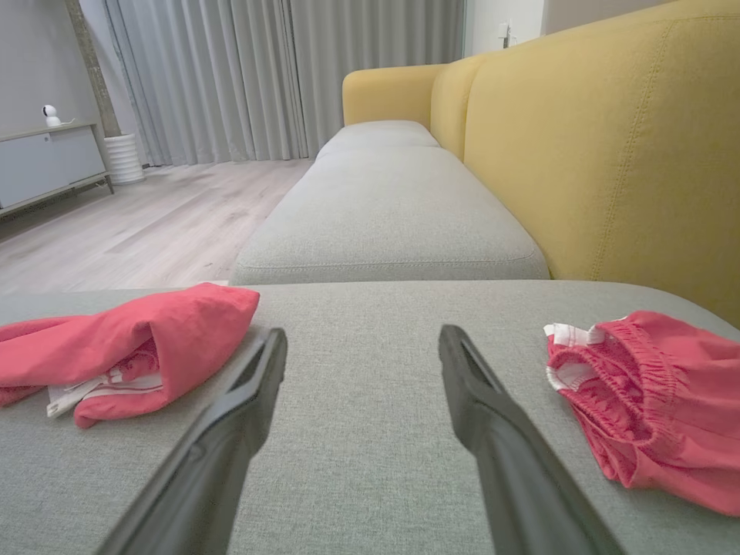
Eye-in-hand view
**Question:** Report the depth value at point column 497, row 173. Reply in plain English.
**Answer:** 1.05 m or so.

**Question:** Report the depth value at the white ribbed cylinder near column 126, row 159. Reply in plain English.
**Answer:** 3.03 m or so.

**Question:** Report the depth value at point column 318, row 198. Reply in plain English.
**Answer:** 0.88 m or so.

